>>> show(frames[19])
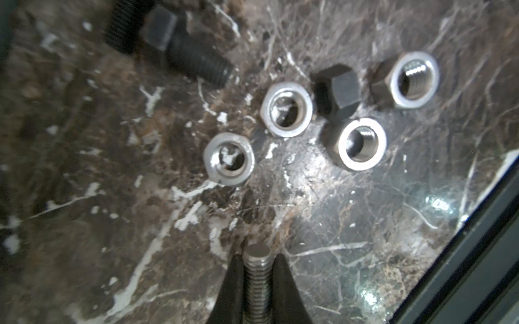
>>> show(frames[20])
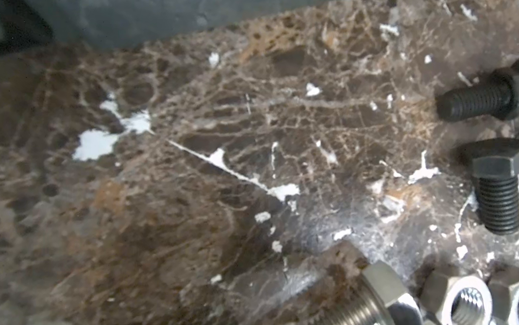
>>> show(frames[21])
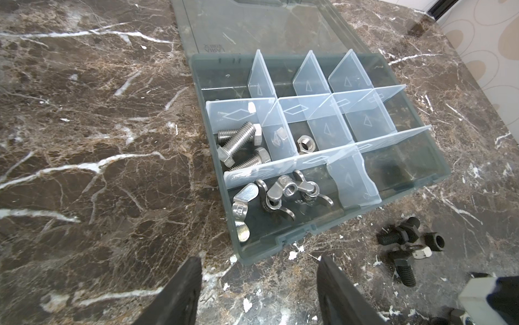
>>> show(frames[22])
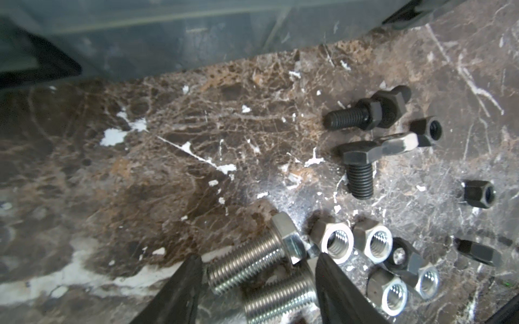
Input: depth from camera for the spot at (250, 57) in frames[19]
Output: Measured from the camera, the spot at (250, 57) in frames[19] is 3.6 inches away.
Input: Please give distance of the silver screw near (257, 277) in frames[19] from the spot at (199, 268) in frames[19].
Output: As the crow flies, the silver screw near (257, 277) in frames[19] to the spot at (199, 268) in frames[19] is 1.8 inches.
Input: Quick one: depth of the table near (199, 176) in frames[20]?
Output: The table near (199, 176) in frames[20] is at a depth of 4.1 inches.
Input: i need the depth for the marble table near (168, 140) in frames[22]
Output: The z-distance from the camera to the marble table near (168, 140) in frames[22] is 3.7 inches.
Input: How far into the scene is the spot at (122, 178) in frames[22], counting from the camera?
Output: In camera coordinates, the spot at (122, 178) in frames[22] has a depth of 3.5 inches.
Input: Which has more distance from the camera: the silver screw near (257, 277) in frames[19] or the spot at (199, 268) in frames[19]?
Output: Of the spot at (199, 268) in frames[19] and the silver screw near (257, 277) in frames[19], the camera is farther from the spot at (199, 268) in frames[19].
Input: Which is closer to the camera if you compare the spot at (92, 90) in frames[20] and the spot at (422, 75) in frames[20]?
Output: Comparing the spot at (92, 90) in frames[20] and the spot at (422, 75) in frames[20], the smaller distance from the camera belongs to the spot at (92, 90) in frames[20].
